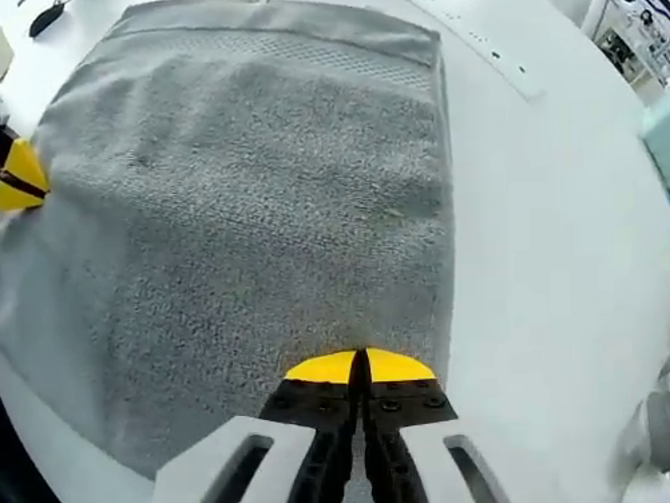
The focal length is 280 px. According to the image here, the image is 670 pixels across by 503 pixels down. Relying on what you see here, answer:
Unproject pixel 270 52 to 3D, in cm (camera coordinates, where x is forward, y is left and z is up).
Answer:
(14.5, 4.3, 12.4)

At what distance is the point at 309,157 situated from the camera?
0.436 ft

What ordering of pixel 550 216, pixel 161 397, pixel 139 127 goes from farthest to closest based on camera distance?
pixel 550 216 → pixel 139 127 → pixel 161 397

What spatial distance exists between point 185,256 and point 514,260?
17.4 centimetres

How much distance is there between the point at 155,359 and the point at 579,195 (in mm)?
305

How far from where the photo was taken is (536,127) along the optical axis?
6.98 inches

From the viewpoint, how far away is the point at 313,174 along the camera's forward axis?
0.430ft

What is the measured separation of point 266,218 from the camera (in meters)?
0.124

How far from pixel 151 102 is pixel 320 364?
17.3 centimetres

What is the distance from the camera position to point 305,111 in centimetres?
13.8

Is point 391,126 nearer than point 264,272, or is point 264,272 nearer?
point 264,272

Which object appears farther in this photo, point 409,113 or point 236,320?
point 409,113

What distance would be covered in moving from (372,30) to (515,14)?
340mm

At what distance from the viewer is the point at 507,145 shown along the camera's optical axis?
0.542ft

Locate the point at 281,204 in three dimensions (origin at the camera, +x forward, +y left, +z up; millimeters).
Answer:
(126, 24, 21)

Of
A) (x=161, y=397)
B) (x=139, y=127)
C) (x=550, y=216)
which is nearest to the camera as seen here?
(x=161, y=397)

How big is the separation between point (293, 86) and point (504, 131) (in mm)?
153

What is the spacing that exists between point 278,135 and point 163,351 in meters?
0.119

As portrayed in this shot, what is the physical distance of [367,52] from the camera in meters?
0.153

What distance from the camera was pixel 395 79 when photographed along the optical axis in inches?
5.94

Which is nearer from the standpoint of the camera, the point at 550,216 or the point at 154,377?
the point at 154,377

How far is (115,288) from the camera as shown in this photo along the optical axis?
10.8 centimetres

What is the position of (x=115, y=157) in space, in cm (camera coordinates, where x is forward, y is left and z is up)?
(12.0, 12.7, 5.0)
